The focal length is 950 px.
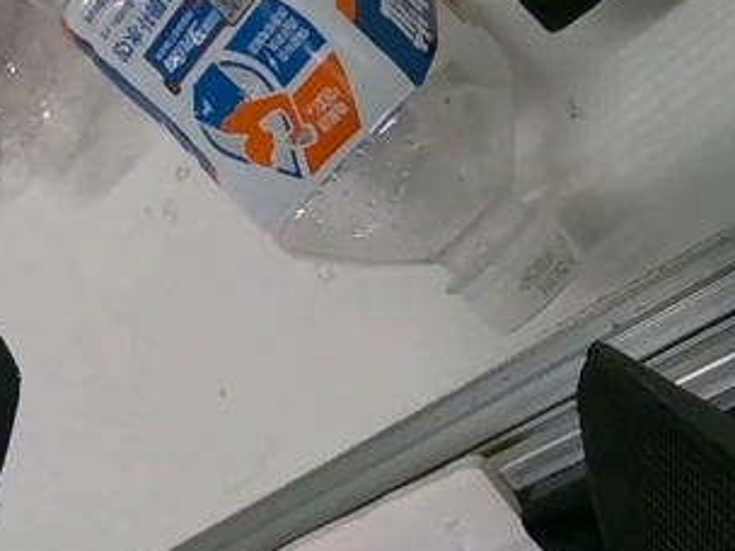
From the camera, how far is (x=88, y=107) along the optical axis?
0.295 metres

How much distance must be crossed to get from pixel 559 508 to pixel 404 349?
71 mm

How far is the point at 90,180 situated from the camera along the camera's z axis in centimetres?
30.9

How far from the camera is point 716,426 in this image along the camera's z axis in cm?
10.7

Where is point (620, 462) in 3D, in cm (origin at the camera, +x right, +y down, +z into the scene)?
(3.3, 2.5, 12.7)

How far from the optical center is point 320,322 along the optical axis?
1.001 feet

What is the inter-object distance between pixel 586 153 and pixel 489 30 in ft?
0.136

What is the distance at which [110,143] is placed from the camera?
30.0cm

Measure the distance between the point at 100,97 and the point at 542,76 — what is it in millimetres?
137

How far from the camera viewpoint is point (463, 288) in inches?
9.14

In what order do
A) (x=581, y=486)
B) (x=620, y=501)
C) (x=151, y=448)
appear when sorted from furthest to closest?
(x=151, y=448) → (x=581, y=486) → (x=620, y=501)

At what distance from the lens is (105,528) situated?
0.386 meters

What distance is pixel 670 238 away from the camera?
25.5cm

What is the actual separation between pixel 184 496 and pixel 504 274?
0.190 meters

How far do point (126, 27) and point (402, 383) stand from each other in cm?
14.7

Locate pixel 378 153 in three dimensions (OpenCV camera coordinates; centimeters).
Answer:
(0.2, -2.6, 20.4)

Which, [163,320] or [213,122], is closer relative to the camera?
[213,122]

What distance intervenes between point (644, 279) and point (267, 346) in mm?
124

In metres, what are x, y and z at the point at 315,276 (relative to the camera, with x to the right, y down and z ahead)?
(-0.017, 0.000, 0.298)

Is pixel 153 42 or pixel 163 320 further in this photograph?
pixel 163 320

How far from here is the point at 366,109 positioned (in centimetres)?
19.9

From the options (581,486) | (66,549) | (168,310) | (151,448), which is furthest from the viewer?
(66,549)
